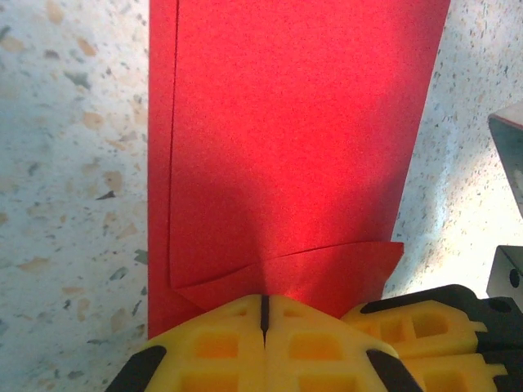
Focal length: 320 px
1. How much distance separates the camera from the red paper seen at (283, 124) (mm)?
Approximately 80 millimetres.
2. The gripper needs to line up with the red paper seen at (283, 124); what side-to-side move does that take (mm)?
It's 4 millimetres to the right.
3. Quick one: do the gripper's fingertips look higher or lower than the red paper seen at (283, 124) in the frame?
The gripper's fingertips are lower in the frame.
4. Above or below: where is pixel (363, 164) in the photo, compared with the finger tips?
Pixel (363, 164) appears above the finger tips in the photo.
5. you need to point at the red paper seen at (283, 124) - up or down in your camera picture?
Up in the wrist-cam view.
